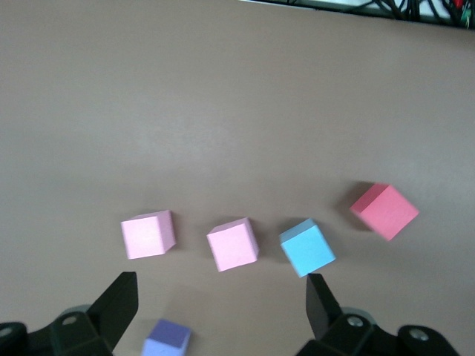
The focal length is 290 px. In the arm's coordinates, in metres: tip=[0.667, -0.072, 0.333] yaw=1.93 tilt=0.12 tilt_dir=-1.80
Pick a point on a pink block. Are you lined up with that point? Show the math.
Pink block: at (148, 233)
Going straight down, the gripper lands at: (254, 212)
Error right in the image ≈ -0.165 m
Error up in the image ≈ -0.027 m
Image right, in the arm's axes = (cos(yaw), sin(yaw)) = (cos(1.93), sin(1.93)) = (-0.352, 0.936)
Image up, in the arm's axes = (-sin(yaw), cos(yaw)) = (-0.936, -0.352)
Move = error right × image right + error up × image up = -0.165 × (-0.352, 0.936) + (-0.027) × (-0.936, -0.352) = (0.083, -0.145) m
New position = tip + move = (0.667, -0.072) + (0.083, -0.145) = (0.750, -0.217) m
Distance to move = √(0.083² + (-0.145)²) = 0.167 m
Lined up (within 0.02 m)? 0.167 ≥ 0.02, so no
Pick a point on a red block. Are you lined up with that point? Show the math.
Red block: at (385, 211)
Going straight down, the gripper lands at: (254, 212)
Error right in the image ≈ 0.197 m
Error up in the image ≈ 0.009 m
Image right, in the arm's axes = (cos(yaw), sin(yaw)) = (cos(1.93), sin(1.93)) = (-0.352, 0.936)
Image up, in the arm's axes = (-sin(yaw), cos(yaw)) = (-0.936, -0.352)
Move = error right × image right + error up × image up = 0.197 × (-0.352, 0.936) + 0.009 × (-0.936, -0.352) = (-0.078, 0.181) m
New position = tip + move = (0.667, -0.072) + (-0.078, 0.181) = (0.589, 0.109) m
Distance to move = √((-0.078)² + 0.181²) = 0.197 m
Lined up (within 0.02 m)? 0.197 ≥ 0.02, so no
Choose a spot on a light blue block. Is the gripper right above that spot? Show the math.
Light blue block: at (307, 248)
Going straight down, the gripper lands at: (254, 212)
Error right in the image ≈ 0.084 m
Error up in the image ≈ -0.047 m
Image right, in the arm's axes = (cos(yaw), sin(yaw)) = (cos(1.93), sin(1.93)) = (-0.352, 0.936)
Image up, in the arm's axes = (-sin(yaw), cos(yaw)) = (-0.936, -0.352)
Move = error right × image right + error up × image up = 0.084 × (-0.352, 0.936) + (-0.047) × (-0.936, -0.352) = (0.014, 0.095) m
New position = tip + move = (0.667, -0.072) + (0.014, 0.095) = (0.681, 0.023) m
Distance to move = √(0.014² + 0.095²) = 0.096 m
Lined up (within 0.02 m)? 0.096 ≥ 0.02, so no
